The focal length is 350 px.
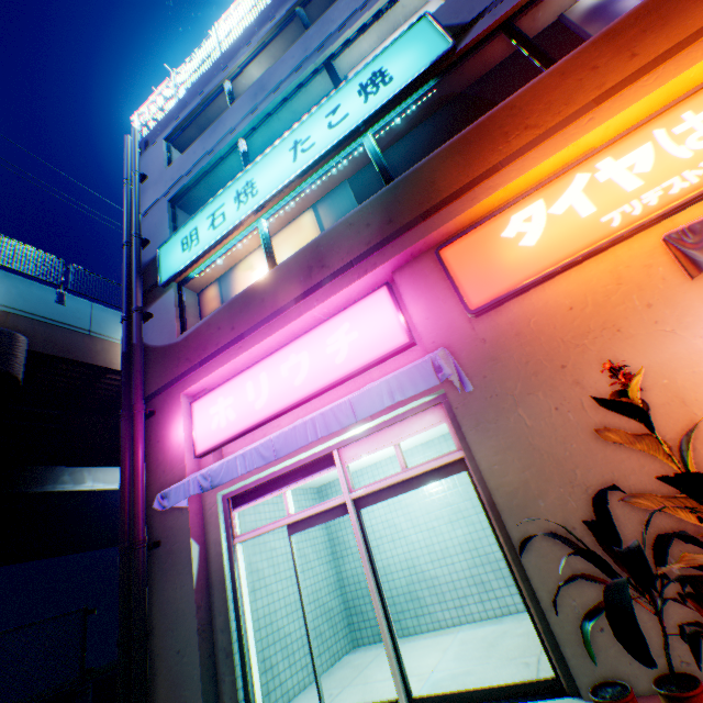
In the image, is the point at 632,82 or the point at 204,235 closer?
the point at 632,82

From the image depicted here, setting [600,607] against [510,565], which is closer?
[600,607]

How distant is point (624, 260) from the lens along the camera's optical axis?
411 centimetres

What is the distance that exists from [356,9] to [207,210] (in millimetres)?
5579

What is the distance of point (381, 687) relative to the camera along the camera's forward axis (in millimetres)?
5000

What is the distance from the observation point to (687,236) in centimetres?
352

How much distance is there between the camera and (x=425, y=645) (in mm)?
6047

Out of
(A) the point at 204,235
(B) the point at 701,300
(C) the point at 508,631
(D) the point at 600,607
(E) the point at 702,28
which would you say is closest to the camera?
(D) the point at 600,607

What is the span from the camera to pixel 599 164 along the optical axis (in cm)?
439

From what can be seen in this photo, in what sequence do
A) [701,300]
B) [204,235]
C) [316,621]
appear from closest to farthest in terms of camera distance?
1. [701,300]
2. [316,621]
3. [204,235]

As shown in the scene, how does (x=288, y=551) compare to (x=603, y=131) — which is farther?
(x=288, y=551)

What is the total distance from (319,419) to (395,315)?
1887mm

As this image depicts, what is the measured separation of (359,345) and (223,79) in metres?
10.1

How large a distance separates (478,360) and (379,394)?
4.73 feet

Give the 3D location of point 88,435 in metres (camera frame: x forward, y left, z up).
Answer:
(13.84, 10.36, -3.31)

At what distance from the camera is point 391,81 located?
6.45 meters

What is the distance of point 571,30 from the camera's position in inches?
225

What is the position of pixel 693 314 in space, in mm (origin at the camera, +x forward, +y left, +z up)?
(3666, -3569, 384)

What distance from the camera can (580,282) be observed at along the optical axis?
429cm

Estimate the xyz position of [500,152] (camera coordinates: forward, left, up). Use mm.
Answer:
(5016, -2124, 2845)

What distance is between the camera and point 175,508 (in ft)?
20.7

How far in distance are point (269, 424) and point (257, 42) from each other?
34.8ft

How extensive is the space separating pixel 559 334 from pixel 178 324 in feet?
24.5
